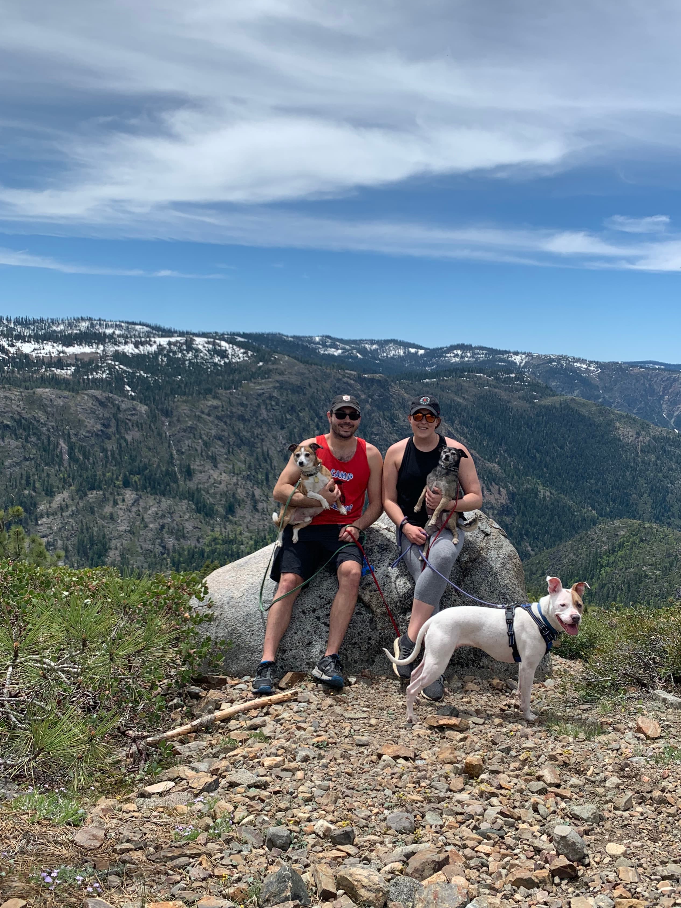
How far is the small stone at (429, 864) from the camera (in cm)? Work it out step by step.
Endpoints: (407, 876), (446, 852)
True span ≈ 30.0 cm
Span in pixels = √((446 - 407)² + (876 - 852)²) = 46 px
Focal length ≈ 630 px
Depth = focal length · true span / span in pixels = 630 · 30.0 / 46 = 410.9 cm
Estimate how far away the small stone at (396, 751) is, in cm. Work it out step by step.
Endpoints: (377, 750), (415, 753)
True span ≈ 35.5 cm
Span in pixels = √((415 - 377)² + (753 - 750)²) = 38 px
Depth = focal length · true span / span in pixels = 630 · 35.5 / 38 = 588.6 cm
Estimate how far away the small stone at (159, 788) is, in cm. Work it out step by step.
Endpoints: (139, 794), (175, 783)
True span ≈ 29.8 cm
Span in pixels = √((175 - 139)² + (794 - 783)²) = 38 px
Depth = focal length · true span / span in pixels = 630 · 29.8 / 38 = 494.1 cm
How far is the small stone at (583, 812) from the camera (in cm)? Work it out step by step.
Endpoints: (569, 813), (601, 813)
True span ≈ 25.6 cm
Span in pixels = 601 - 569 = 32 px
Depth = focal length · true span / span in pixels = 630 · 25.6 / 32 = 504.0 cm
